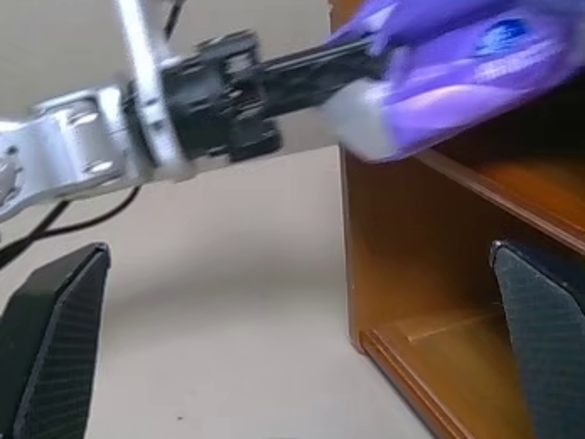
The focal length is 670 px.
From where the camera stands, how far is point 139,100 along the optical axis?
311mm

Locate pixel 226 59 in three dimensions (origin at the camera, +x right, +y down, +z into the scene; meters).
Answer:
(-0.031, -0.074, 0.310)

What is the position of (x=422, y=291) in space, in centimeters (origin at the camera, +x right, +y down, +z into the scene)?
(7.5, 4.2, 39.1)

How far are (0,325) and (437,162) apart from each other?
24.0 centimetres

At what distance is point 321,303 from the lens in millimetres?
454

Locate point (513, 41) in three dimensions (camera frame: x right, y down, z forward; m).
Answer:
(0.082, -0.066, 0.254)

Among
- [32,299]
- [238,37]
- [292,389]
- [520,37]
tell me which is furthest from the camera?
[292,389]

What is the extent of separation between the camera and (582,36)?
255mm

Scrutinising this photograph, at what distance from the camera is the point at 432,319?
39.6 centimetres

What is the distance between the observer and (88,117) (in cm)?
32.0

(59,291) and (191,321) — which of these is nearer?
(59,291)

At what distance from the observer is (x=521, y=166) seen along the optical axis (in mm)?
270

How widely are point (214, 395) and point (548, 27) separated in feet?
0.849

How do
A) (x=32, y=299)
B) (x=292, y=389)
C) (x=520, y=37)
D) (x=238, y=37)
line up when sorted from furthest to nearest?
(x=292, y=389)
(x=238, y=37)
(x=520, y=37)
(x=32, y=299)

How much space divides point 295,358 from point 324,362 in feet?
0.059

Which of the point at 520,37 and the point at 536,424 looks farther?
the point at 520,37

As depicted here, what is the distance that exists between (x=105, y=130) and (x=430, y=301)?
0.686ft

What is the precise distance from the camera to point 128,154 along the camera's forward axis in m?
0.325

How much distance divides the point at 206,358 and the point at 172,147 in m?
0.157

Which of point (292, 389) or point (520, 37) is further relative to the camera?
point (292, 389)

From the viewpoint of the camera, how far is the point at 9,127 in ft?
1.039

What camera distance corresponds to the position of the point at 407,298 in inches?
15.35

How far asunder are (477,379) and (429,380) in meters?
0.025
